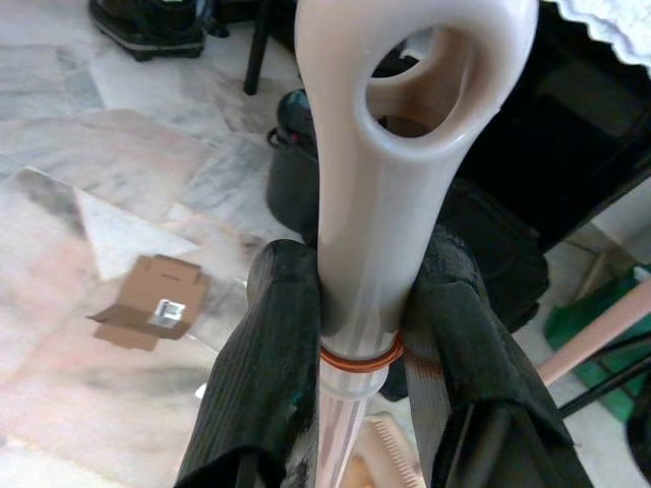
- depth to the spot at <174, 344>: 809 millimetres.
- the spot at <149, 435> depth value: 706 millimetres.
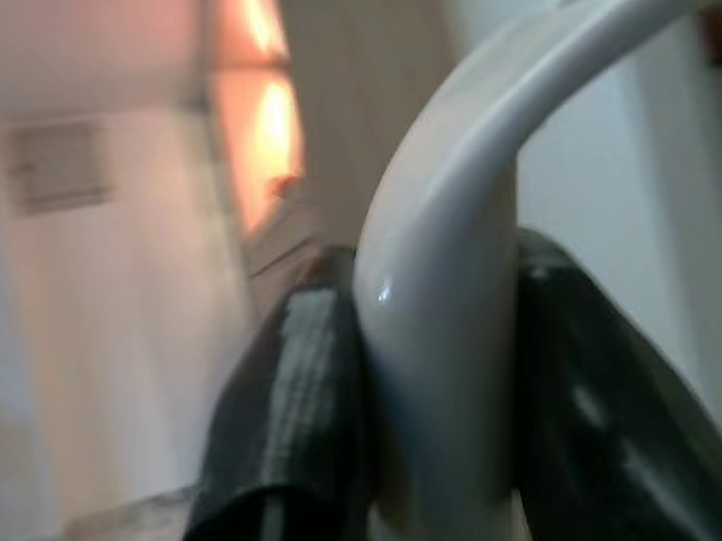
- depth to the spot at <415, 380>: 67 millimetres.
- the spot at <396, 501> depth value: 74 millimetres.
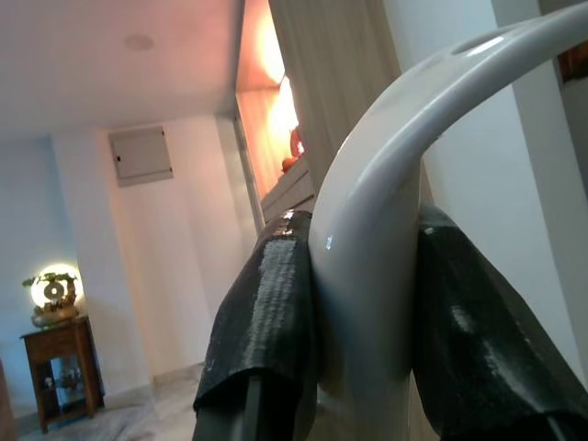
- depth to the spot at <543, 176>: 944 millimetres.
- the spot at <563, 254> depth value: 934 millimetres.
